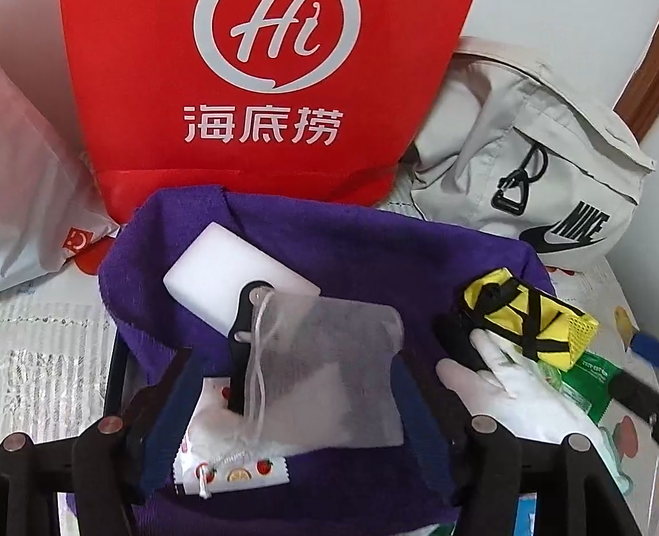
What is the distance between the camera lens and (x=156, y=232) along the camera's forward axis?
201 millimetres

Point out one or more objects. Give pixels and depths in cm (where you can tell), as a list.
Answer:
- white mesh drawstring pouch (336,371)
- red paper bag (268,37): 15.0 cm
- grey Nike bag (532,169): 24.9 cm
- purple towel (349,243): 26.5 cm
- white glove (525,392): 18.2 cm
- small fruit-print packet (240,470): 16.4 cm

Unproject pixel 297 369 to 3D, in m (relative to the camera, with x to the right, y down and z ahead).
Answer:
(-0.017, 0.054, 0.183)

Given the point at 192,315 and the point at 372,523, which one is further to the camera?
the point at 192,315

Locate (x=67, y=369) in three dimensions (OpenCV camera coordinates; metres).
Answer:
(-0.159, 0.064, 0.166)

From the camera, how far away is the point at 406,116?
0.722 ft

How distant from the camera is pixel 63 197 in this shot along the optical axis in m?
0.186

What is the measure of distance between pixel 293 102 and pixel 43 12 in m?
0.208

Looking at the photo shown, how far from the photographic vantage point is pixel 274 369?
17.8 cm

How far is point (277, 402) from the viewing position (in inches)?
6.67

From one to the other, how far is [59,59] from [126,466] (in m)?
0.278

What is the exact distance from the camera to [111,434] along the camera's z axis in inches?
2.54

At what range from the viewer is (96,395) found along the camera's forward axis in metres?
0.165

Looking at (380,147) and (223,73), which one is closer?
(223,73)

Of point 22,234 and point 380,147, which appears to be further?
point 380,147

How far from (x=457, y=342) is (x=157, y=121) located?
9.62 inches

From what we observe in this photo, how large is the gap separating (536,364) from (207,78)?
0.264 m

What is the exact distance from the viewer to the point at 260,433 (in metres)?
0.157
